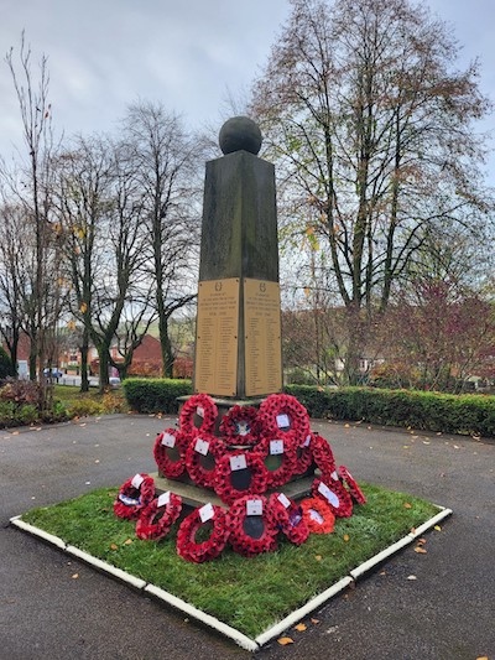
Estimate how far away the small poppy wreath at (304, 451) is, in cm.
408.6
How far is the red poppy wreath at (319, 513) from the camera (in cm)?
371.4
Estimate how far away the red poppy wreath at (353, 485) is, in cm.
425.4
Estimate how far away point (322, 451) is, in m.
4.11
